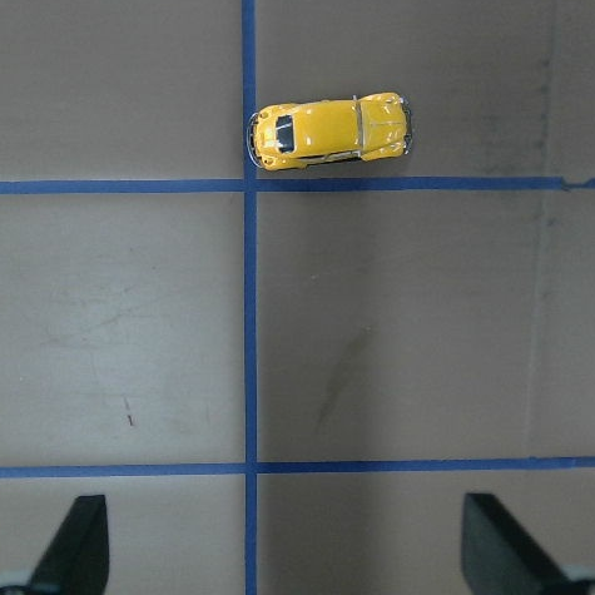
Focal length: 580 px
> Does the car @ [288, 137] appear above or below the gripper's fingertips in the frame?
In the frame, the car @ [288, 137] is above the gripper's fingertips.
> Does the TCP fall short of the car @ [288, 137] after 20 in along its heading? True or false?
false
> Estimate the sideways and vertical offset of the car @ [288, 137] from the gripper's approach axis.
You'd move 2 cm to the right and 15 cm up.
